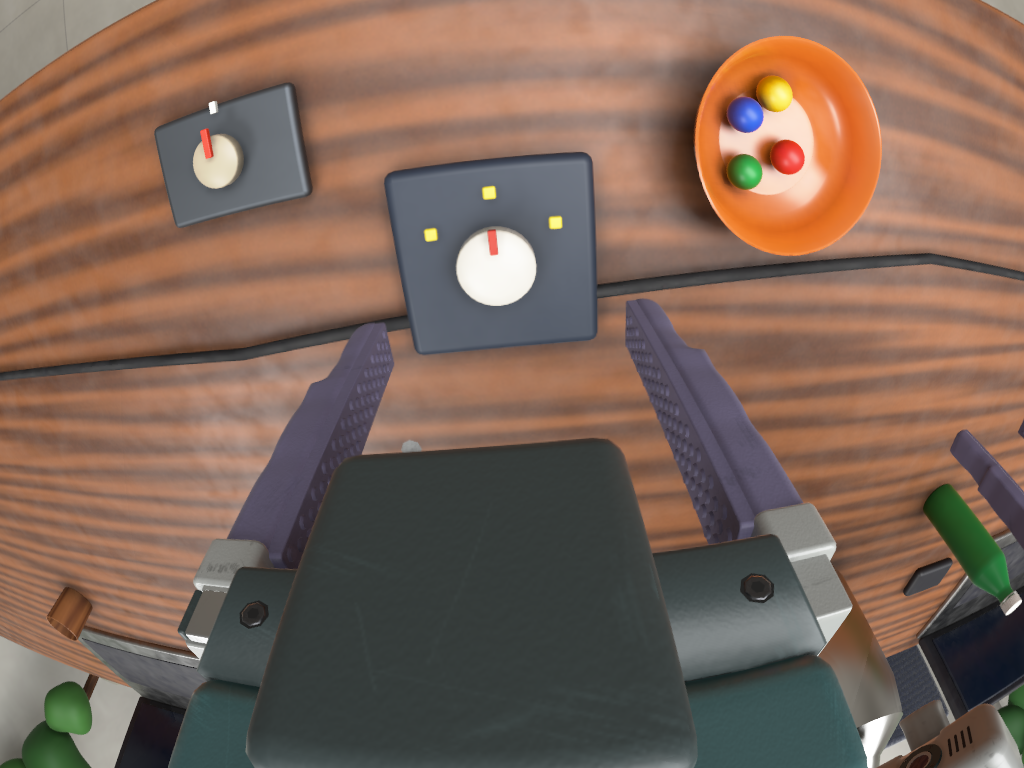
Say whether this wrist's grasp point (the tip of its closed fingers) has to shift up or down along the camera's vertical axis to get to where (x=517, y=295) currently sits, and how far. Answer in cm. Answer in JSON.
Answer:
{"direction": "up", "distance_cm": 4.9}

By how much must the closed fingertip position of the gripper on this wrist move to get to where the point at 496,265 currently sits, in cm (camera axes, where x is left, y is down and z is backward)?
(0.9, -6.9, -18.7)

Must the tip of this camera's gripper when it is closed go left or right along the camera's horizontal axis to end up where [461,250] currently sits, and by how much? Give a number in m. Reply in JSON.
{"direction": "left", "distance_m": 0.035}

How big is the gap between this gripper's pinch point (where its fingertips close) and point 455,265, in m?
0.23

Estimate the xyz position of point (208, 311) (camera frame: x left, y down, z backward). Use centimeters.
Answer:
(29.0, -6.9, -41.1)

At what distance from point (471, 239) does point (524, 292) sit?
0.06 m

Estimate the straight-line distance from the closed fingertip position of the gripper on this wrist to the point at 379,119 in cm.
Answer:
26.7

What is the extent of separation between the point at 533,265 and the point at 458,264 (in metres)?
0.06

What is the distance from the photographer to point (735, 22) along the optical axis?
290 millimetres

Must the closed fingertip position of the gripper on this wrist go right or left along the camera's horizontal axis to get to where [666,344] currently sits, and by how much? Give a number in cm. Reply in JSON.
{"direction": "right", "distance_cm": 4.4}

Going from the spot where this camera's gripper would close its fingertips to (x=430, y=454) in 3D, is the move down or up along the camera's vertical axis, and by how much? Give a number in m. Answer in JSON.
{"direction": "down", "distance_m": 0.025}

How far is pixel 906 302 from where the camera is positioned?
0.41 meters

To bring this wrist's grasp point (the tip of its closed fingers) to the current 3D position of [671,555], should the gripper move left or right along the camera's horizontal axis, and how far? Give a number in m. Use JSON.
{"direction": "right", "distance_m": 0.023}

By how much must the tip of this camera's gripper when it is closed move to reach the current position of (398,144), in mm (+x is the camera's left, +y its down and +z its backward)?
(85, -166, -177)

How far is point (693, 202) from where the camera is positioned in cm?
37.2

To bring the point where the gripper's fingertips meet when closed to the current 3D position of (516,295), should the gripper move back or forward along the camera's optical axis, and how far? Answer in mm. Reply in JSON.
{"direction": "forward", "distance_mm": 203}

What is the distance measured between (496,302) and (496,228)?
5.6 cm

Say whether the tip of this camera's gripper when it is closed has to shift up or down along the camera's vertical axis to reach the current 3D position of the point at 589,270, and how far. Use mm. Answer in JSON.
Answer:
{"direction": "up", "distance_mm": 73}

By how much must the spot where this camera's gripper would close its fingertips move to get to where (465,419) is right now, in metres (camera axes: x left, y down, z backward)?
(0.043, 0.052, -0.313)

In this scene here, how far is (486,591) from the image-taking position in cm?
3.6
